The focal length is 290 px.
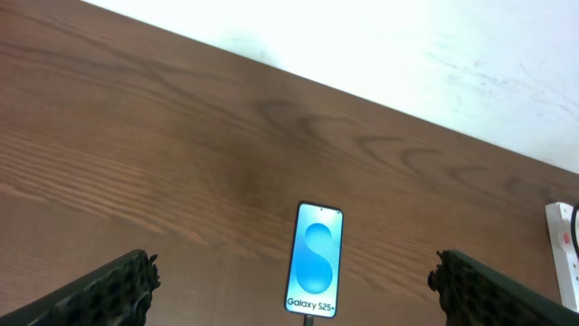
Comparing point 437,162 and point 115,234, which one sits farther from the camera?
point 437,162

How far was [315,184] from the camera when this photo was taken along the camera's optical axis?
498mm

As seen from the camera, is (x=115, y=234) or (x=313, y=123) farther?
(x=313, y=123)

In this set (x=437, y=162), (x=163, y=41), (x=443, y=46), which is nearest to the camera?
(x=443, y=46)

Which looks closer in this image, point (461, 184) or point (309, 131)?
point (309, 131)

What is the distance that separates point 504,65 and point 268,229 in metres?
0.464

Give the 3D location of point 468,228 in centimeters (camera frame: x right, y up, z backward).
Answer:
(32.4, -12.0, -53.7)

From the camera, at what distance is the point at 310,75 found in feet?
1.909

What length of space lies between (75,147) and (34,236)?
13.1 centimetres

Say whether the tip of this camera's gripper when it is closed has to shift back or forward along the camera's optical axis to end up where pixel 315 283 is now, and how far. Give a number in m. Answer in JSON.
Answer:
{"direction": "forward", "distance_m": 0.328}

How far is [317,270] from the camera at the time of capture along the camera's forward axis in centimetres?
43.1

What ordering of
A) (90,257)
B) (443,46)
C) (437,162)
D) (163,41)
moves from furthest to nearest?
(437,162), (163,41), (443,46), (90,257)

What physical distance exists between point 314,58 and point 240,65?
0.142m

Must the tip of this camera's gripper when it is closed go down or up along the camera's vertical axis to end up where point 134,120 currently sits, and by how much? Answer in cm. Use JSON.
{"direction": "up", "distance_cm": 10.1}

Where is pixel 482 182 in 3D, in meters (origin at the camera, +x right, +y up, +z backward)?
(0.386, -0.039, -0.591)

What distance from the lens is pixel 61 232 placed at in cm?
38.0

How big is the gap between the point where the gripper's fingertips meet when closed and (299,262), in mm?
354

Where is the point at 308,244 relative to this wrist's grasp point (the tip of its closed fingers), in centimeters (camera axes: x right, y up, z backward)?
(2.7, -9.0, -34.9)

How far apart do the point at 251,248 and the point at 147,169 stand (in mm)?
197

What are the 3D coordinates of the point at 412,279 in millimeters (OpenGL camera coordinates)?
(193, -187, -471)

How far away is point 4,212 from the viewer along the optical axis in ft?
1.226

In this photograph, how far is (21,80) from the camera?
448 millimetres

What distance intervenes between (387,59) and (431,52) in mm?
71

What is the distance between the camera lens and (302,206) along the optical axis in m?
0.468

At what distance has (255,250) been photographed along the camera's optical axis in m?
0.431

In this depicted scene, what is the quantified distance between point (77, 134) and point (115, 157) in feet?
0.219

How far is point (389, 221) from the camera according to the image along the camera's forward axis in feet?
1.652
